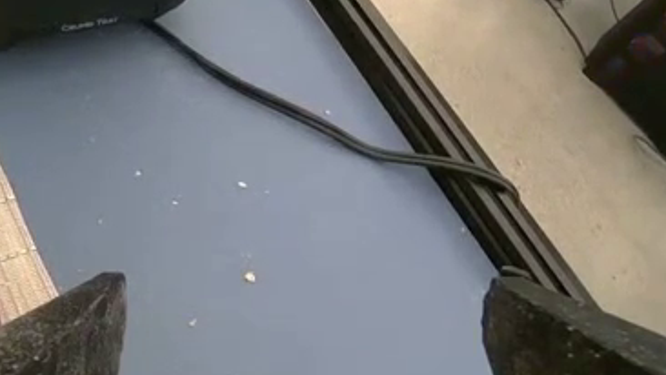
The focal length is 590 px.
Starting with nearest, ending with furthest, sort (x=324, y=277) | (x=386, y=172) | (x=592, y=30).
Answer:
(x=324, y=277) → (x=386, y=172) → (x=592, y=30)

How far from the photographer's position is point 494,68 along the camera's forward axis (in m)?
1.97

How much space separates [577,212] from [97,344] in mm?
1847

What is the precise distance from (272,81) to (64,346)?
267mm

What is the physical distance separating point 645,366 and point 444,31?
197.8 centimetres

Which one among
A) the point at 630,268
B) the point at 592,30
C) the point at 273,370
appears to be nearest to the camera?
the point at 273,370

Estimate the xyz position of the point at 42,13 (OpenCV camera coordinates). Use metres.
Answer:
(-0.124, -0.075, 0.234)

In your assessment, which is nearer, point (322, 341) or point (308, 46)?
point (322, 341)

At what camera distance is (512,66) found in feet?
6.63

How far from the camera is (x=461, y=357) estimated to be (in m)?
0.28

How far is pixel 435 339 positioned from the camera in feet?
0.93

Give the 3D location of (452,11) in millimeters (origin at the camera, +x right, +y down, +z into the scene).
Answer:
(386, -586, 2040)

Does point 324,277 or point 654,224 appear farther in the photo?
point 654,224

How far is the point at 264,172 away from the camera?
11.47 inches

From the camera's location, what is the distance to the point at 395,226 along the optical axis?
0.31 meters

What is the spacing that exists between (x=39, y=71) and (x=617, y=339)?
0.26 metres

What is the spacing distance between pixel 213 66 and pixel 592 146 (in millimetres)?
1886

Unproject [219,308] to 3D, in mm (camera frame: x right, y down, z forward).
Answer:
(-48, 51, 242)

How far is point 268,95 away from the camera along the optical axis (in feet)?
1.04

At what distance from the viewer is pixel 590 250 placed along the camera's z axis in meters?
1.73

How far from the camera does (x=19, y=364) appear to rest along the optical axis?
0.06 m

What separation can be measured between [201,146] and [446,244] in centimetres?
13.7

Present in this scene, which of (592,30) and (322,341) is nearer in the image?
(322,341)
